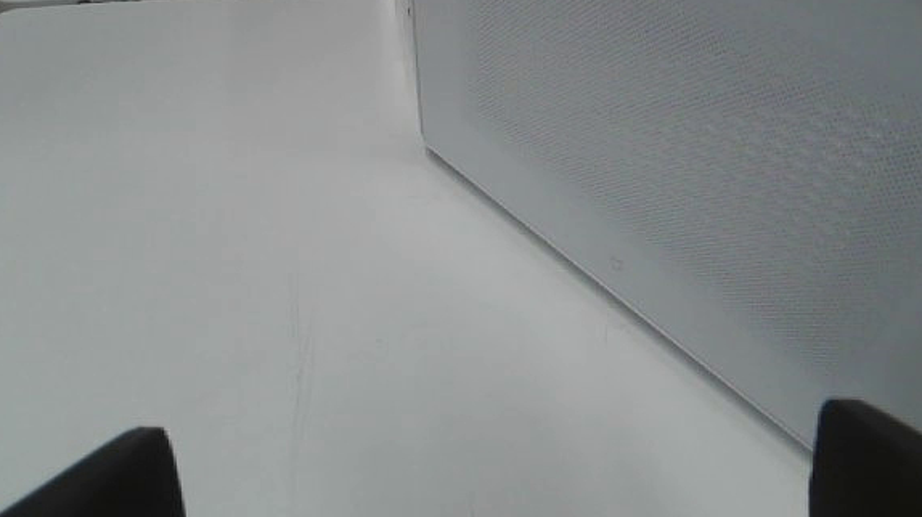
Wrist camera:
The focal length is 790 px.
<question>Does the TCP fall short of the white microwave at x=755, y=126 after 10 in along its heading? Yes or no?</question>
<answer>no</answer>
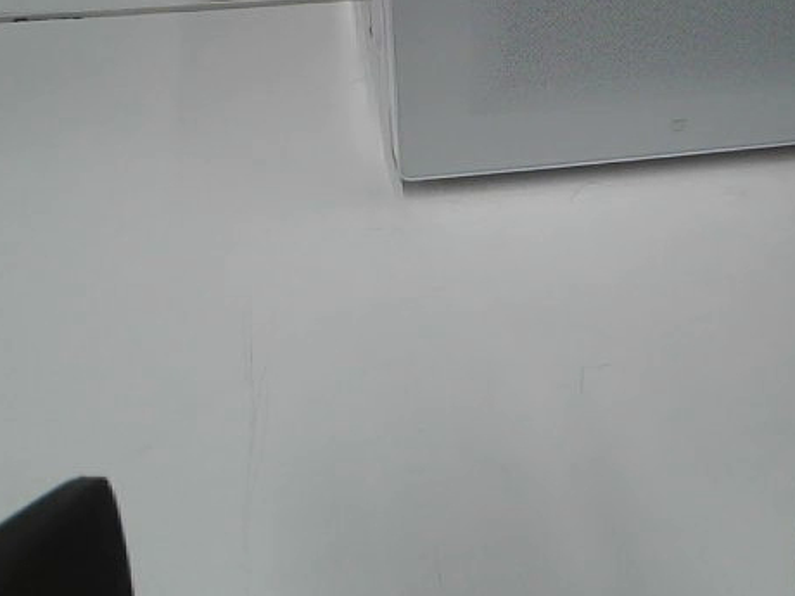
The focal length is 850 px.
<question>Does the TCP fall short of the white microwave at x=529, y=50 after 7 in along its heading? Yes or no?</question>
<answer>yes</answer>
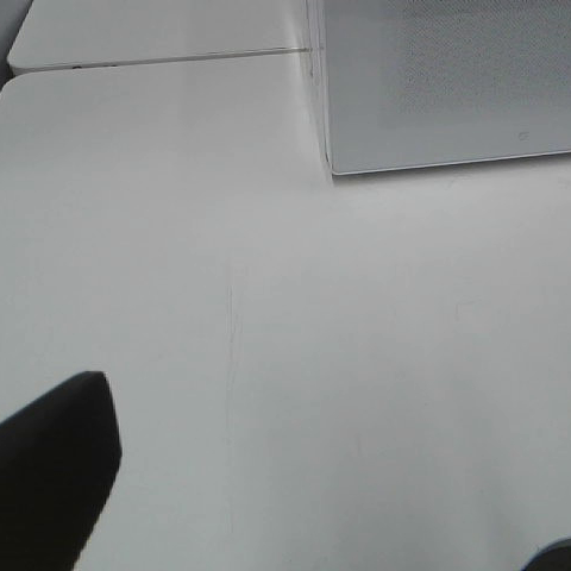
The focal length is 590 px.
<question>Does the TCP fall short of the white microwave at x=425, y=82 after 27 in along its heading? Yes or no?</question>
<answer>no</answer>
